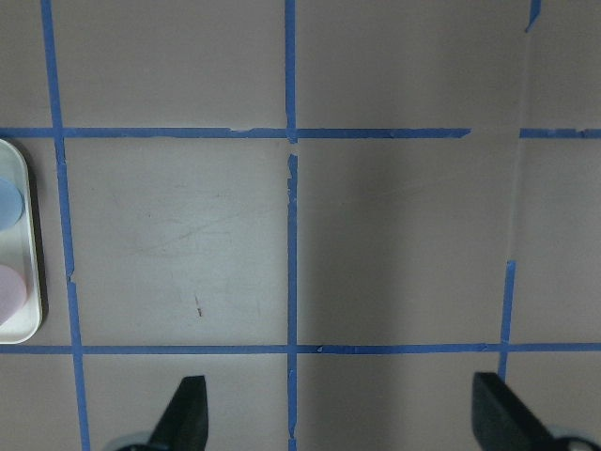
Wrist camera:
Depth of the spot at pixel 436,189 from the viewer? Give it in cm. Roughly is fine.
46 cm
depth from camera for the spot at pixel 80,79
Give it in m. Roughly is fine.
0.44 m
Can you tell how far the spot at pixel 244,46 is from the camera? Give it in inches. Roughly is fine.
17 in
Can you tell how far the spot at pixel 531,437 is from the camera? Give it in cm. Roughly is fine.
11 cm
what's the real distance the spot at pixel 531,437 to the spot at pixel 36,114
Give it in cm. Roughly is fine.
50 cm
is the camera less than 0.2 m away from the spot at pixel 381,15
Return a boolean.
False
